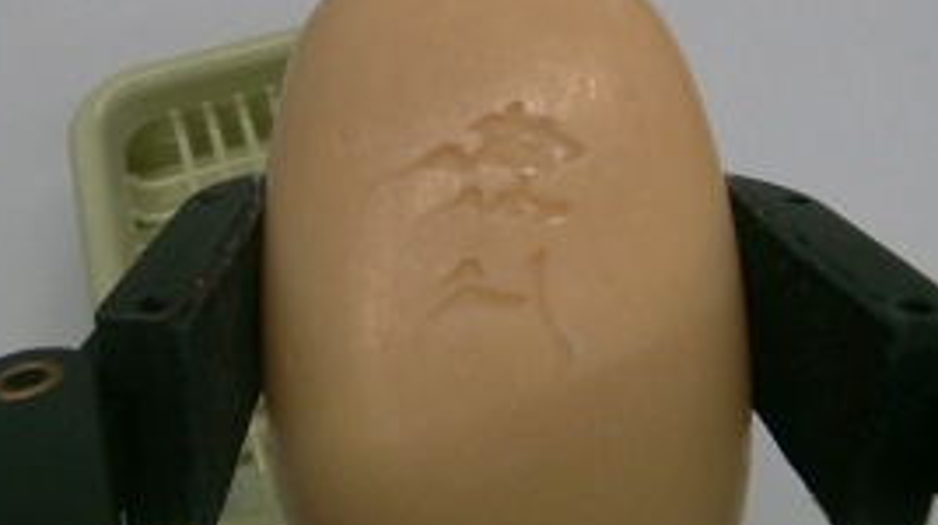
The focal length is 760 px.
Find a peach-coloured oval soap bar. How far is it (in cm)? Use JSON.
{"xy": [509, 351], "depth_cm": 7.3}
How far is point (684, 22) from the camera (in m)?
0.250
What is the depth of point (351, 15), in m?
0.088
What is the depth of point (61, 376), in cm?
6.6
